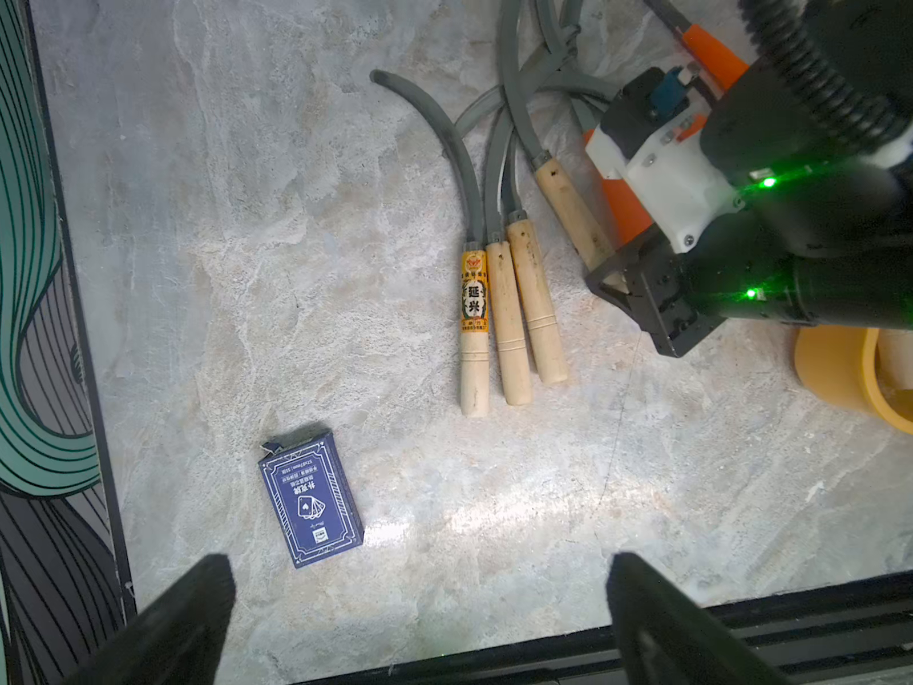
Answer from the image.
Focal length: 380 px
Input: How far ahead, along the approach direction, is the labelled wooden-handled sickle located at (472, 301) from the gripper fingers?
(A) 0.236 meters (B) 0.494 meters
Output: A
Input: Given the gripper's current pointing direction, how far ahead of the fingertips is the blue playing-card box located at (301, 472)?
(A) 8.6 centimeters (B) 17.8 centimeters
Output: B
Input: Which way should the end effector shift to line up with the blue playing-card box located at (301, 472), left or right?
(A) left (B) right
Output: A
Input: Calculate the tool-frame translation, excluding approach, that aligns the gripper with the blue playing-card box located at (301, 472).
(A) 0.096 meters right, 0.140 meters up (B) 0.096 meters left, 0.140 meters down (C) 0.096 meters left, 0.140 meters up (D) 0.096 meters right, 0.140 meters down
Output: B
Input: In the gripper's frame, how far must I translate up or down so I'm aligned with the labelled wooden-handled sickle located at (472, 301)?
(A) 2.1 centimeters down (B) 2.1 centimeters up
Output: A
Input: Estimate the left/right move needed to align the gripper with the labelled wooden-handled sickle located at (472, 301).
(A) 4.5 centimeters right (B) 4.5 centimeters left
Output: A
